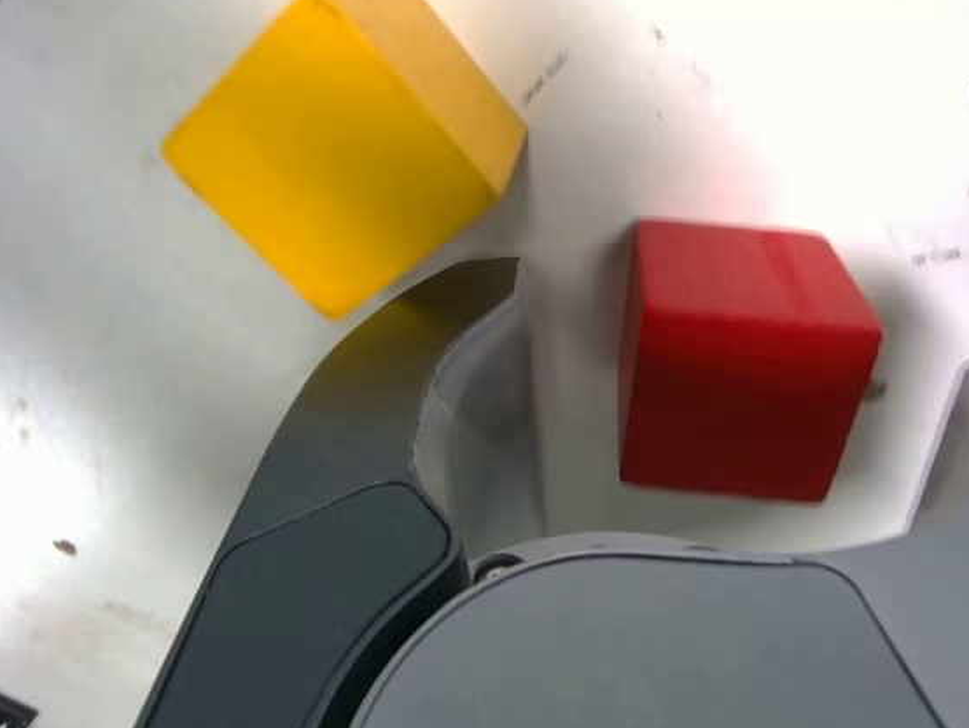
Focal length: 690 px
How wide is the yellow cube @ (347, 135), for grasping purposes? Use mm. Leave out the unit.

54

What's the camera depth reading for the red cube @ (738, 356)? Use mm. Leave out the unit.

109

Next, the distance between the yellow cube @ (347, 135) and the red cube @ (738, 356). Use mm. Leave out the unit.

70

